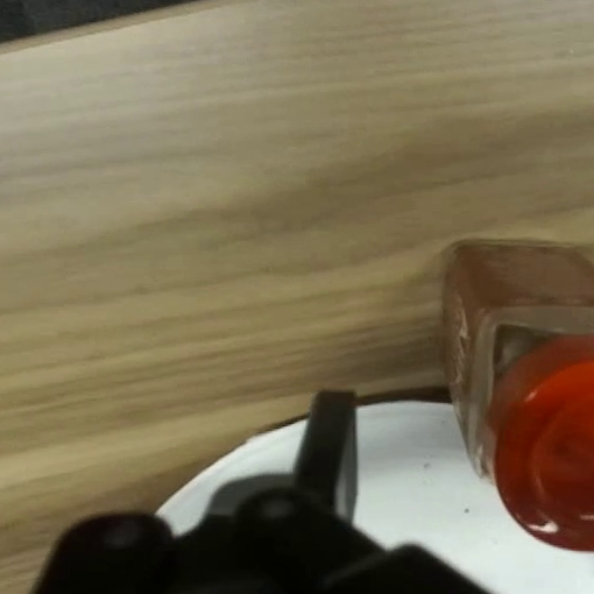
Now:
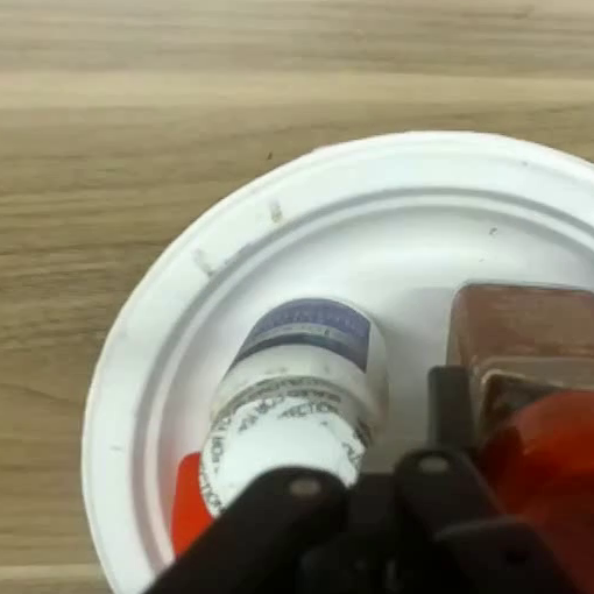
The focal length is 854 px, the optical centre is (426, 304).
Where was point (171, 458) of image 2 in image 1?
out of view
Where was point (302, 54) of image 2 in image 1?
[186, 401]
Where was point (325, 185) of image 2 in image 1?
hidden
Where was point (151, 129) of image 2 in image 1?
[68, 491]
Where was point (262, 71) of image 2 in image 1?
[154, 423]
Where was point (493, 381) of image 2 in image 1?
moved
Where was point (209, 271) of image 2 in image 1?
out of view
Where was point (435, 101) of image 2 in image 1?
hidden
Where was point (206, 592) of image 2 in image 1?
on the gripper
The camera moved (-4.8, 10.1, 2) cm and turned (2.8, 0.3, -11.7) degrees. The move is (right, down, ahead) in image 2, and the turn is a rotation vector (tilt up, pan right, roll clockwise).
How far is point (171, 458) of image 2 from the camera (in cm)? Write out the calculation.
In image 1: out of view, so can't triangulate
Estimated depth ≈ 26.2 cm
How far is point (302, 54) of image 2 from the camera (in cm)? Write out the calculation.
In image 1: (186, 401)
Lens distortion: small
With the camera's turn undone = (186, 401) rotated by (-2.8, -0.3, 11.7) degrees = (161, 392)
Disparity in y = 392 - 54 = 338 px
Pixels from centre = 392 - 304 = 88 px
Depth = (focal length * move down - pixels from centre * move ahead) / disparity = (854 * 10.1 - 88 * 2) / 338 = (8625.4 - 176) / 338 = 8449.4 / 338 = 25.0 cm
